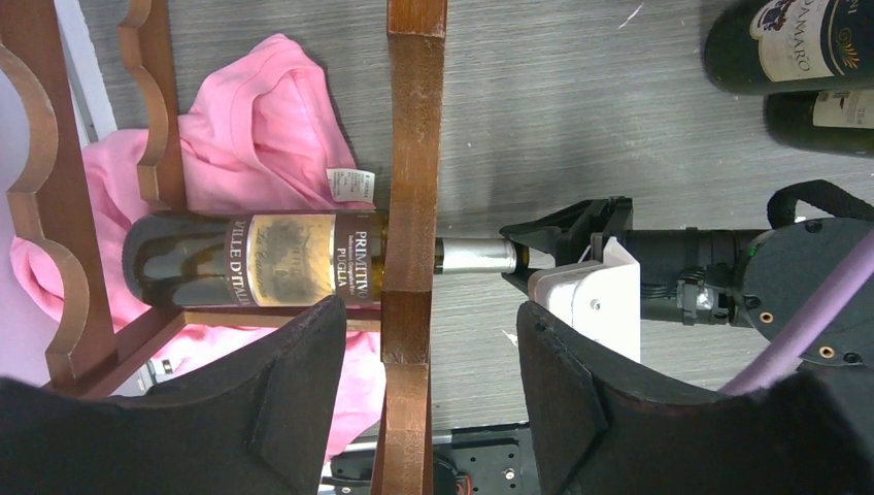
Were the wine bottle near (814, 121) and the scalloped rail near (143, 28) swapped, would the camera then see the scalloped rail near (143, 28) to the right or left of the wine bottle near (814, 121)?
right
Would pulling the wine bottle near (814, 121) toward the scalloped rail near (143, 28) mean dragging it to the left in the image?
yes
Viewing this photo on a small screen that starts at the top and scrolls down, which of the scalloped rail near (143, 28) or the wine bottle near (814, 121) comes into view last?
the wine bottle
